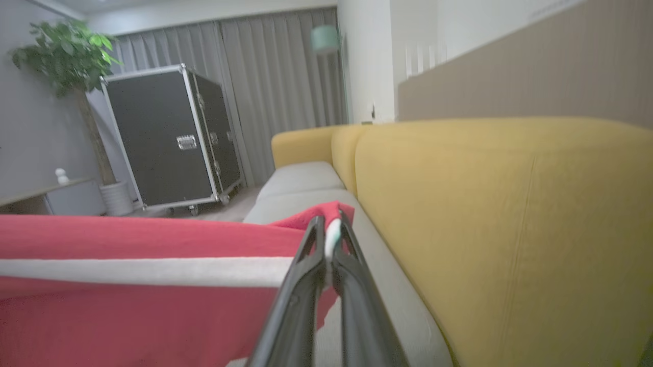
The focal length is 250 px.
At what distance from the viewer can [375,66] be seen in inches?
69.46

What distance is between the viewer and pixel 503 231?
339 mm

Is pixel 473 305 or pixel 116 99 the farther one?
pixel 116 99

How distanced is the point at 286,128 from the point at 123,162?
2005 millimetres

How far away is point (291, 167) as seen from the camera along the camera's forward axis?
2314 mm

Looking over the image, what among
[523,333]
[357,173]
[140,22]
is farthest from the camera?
[140,22]

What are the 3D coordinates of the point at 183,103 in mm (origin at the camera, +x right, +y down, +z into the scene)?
(-1200, -841, 2081)

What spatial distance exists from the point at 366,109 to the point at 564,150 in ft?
6.715

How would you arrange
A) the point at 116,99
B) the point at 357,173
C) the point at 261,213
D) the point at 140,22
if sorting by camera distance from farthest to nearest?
the point at 140,22 > the point at 116,99 > the point at 357,173 > the point at 261,213

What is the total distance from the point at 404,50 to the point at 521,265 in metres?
1.448

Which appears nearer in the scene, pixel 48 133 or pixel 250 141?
pixel 48 133

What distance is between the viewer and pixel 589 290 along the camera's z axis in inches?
13.01

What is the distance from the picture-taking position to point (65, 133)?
93.83 inches

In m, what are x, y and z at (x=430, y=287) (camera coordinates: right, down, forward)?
(0.221, 0.180, 0.537)

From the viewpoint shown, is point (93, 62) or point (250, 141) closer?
point (93, 62)

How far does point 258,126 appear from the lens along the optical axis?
323.5cm

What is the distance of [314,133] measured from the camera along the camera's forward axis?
253.0 cm

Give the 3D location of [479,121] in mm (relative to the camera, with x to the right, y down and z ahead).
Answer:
(337, -183, 551)

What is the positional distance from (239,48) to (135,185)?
6.469ft

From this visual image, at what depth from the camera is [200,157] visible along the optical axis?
2.224 m

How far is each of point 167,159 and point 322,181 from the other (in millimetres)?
1505

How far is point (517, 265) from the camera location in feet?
1.091

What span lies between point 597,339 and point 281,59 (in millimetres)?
3469
